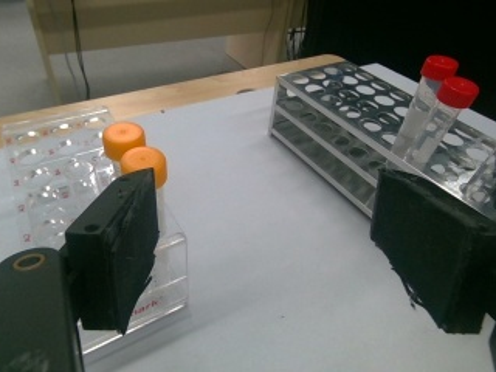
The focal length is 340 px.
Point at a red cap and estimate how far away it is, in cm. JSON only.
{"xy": [458, 90], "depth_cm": 20.5}
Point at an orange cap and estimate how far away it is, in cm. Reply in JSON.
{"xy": [143, 158], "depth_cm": 15.3}
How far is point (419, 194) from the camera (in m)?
0.082
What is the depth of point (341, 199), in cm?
32.1
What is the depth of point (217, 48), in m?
2.390
